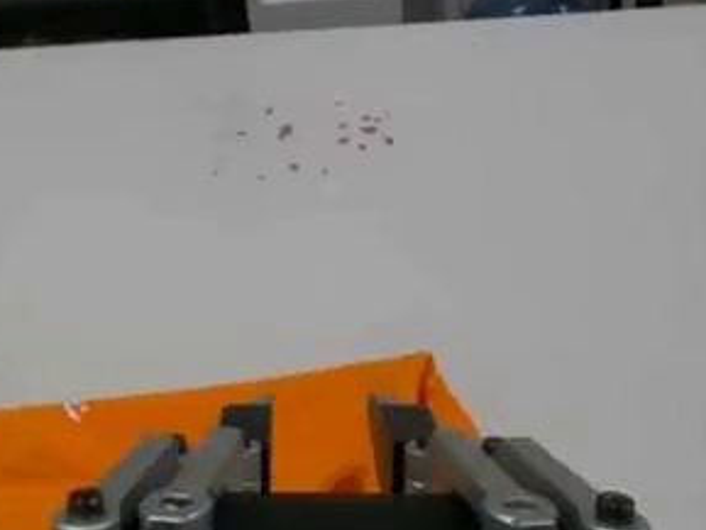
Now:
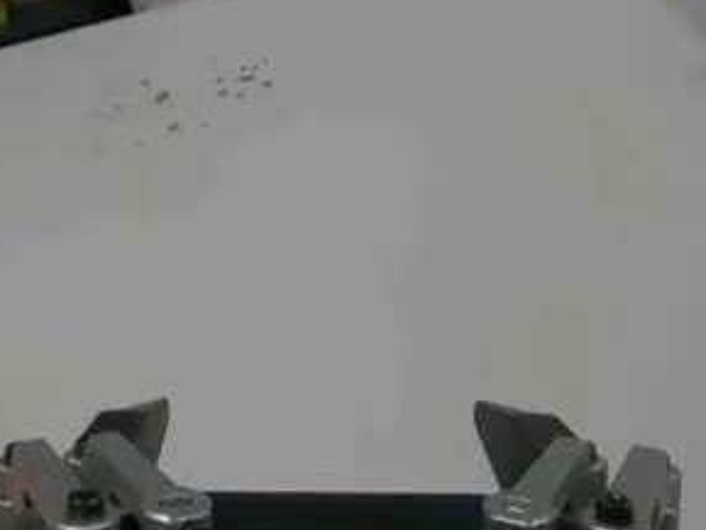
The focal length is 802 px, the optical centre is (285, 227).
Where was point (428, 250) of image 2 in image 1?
[524, 356]
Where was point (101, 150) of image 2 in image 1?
[219, 174]
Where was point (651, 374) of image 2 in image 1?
out of view
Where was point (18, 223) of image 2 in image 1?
[133, 234]
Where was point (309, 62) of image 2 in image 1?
[430, 125]
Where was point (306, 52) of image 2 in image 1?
[429, 114]
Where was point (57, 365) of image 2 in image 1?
[157, 391]
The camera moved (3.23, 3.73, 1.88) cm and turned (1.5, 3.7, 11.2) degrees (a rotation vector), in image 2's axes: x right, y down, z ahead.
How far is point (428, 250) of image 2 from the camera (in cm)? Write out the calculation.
Same point in image 1: (524, 356)
Lens distortion: small
Without the rotation = (524, 356) rotated by (-1.5, -3.7, -11.2) degrees = (492, 332)
Parallax in y = 332 − 250 = 82 px
Pixels from centre = 332 − 227 = 105 px
Depth = (focal length × move down − pixels from centre × move ahead) / parallax = (802 × 3.73 − 105 × 1.88) / 82 = (2991.46 − 197.4) / 82 = 2794.06 / 82 = 34.1 cm
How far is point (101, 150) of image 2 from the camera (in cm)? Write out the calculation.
Same point in image 1: (219, 174)
Lens distortion: small
Without the rotation = (219, 174) rotated by (-1.5, -3.7, -11.2) degrees = (160, 214)
Parallax in y = 214 − 150 = 64 px
Pixels from centre = 214 − 227 = -13 px
Depth = (focal length × move down − pixels from centre × move ahead) / parallax = (802 × 3.73 − (-13) × 1.88) / 64 = (2991.46 − (-24.44)) / 64 = 3015.9 / 64 = 47.1 cm
